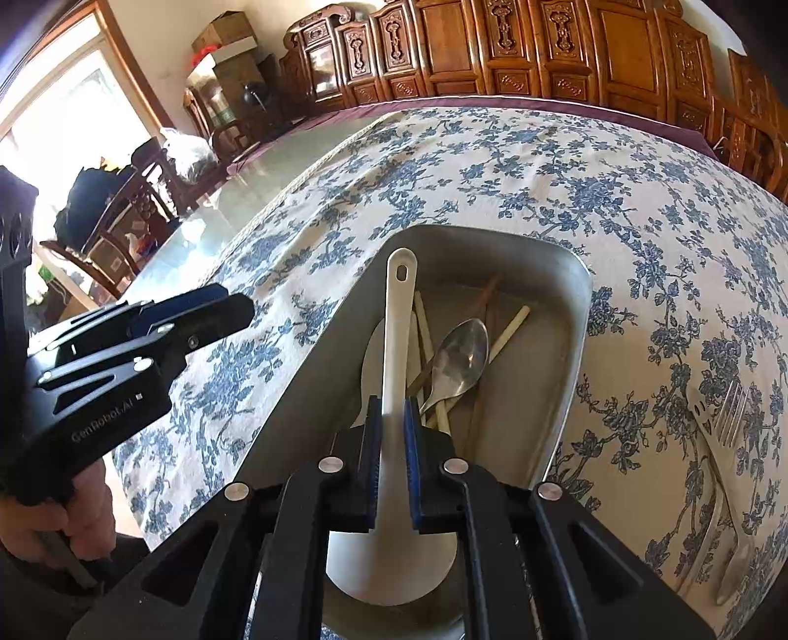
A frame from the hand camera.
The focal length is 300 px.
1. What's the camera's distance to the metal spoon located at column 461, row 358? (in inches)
About 6.1 in.
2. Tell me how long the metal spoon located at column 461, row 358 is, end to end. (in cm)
4.7 cm end to end.
